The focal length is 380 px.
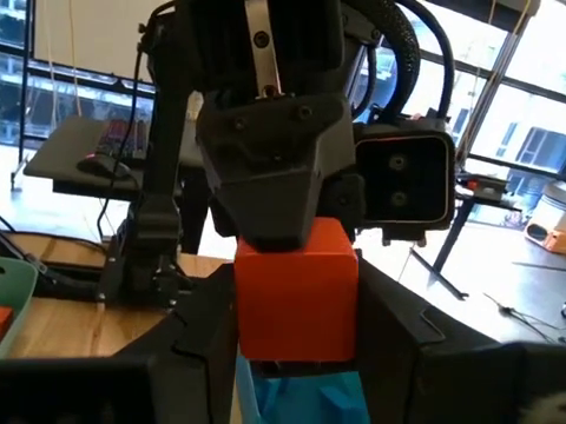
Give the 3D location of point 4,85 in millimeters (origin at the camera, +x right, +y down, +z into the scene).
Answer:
(-2360, -1074, 3041)

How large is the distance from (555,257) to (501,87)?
2054 millimetres

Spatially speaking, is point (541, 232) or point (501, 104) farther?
point (541, 232)

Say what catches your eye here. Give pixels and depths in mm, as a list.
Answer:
- cube (295, 293): 93 mm

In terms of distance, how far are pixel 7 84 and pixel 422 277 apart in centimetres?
381.7

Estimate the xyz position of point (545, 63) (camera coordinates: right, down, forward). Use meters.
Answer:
(2.810, -1.606, 4.335)

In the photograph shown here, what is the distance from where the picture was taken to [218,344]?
0.074 m

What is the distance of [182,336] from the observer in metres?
0.065

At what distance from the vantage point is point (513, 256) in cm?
427.3

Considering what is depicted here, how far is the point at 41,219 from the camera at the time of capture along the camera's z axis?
2.381 m

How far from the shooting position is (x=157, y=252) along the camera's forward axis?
58.9 cm

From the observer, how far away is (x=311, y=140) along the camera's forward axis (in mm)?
147

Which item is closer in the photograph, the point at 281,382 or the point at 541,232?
the point at 281,382

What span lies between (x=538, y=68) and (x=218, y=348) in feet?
17.457

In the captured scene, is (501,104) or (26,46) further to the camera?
(501,104)

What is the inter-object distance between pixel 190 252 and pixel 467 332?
966 millimetres

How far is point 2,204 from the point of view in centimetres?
239.9

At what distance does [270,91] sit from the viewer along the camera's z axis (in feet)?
0.509
